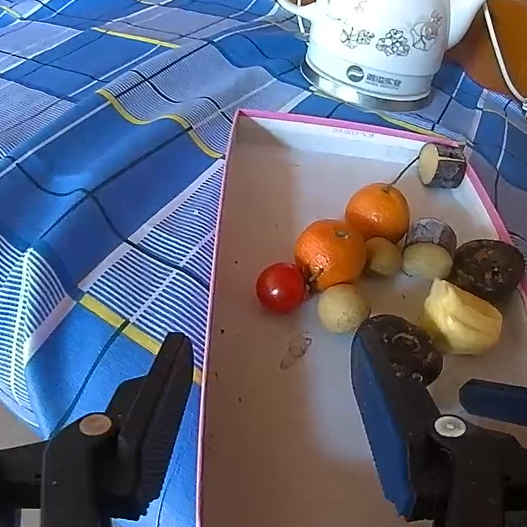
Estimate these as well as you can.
Can the hand, opened 0.01 m, get around the cherry tomato?

no

Could you check which is nearer to the camera, the blue plaid cloth at pixel (29, 147) or the white floral kettle?

blue plaid cloth

From the camera, how far is the cherry tomato? Report lengths in metres. Digits only.

0.209

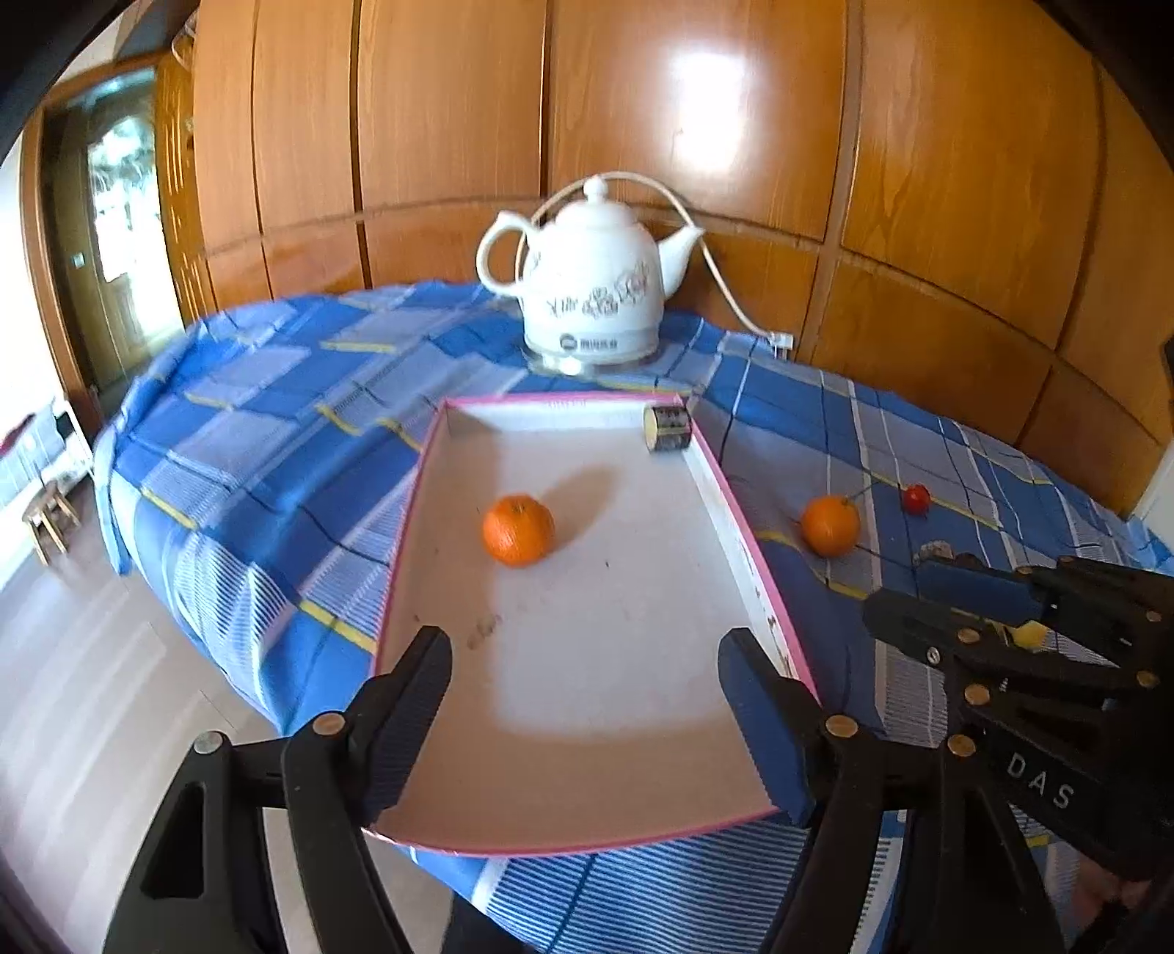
Can the hand, opened 0.09 m, get around the smaller orange fruit at pixel (515, 528)?

yes

Could you check which is nearer to the camera, the shallow pink-rimmed white tray or the small red fruit at pixel (915, 498)?

shallow pink-rimmed white tray

From the camera, how far is the smaller orange fruit at pixel (515, 528)? Report lengths in metres. Digits only.

0.228

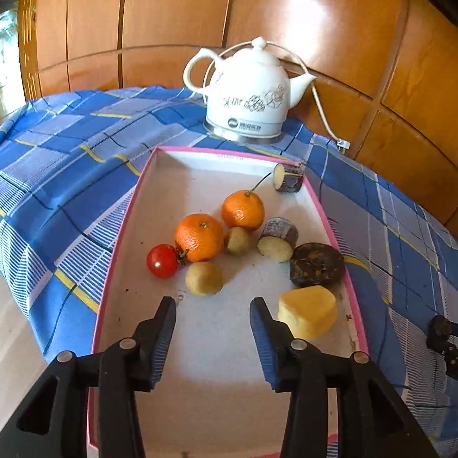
Can the hand, opened 0.0096 m, get around the red tomato?

no

Could you check which is nearer to the camera, the white electric kettle or the red tomato?

red tomato

From the camera, how far is the blue checked cloth? Report lengths in metres. Digits only.

0.224

